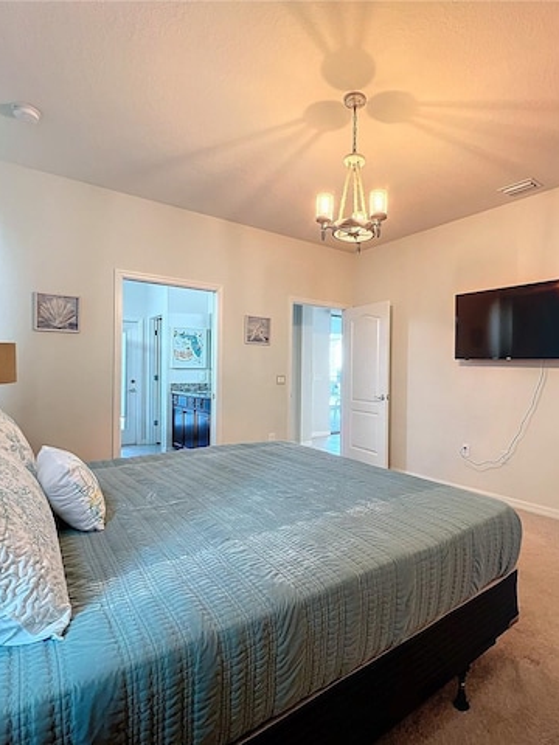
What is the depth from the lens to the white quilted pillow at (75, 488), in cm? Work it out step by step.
Edge pixels: (50, 446), (93, 531)
Actual span across the line of sight ~ 31.8 cm
Span in pixels = sqrt((93 - 50)**2 + (531 - 446)**2) = 95 px
Focal length ~ 400 px
Depth = focal length * actual span / span in pixels = 400 * 31.8 / 95 = 133.9 cm
